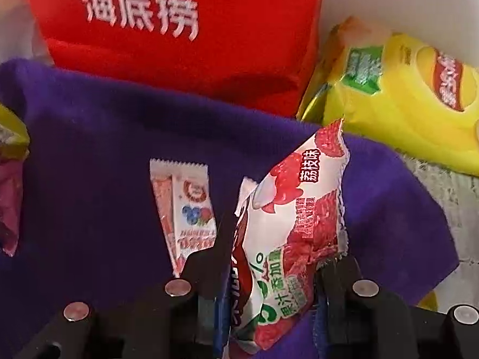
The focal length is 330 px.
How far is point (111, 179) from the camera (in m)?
0.21
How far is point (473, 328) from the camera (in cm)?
5.7
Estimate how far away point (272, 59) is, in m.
0.19
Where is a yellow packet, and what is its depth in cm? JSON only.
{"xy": [399, 92], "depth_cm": 22.2}
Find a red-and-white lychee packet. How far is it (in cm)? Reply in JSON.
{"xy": [290, 227], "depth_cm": 8.3}
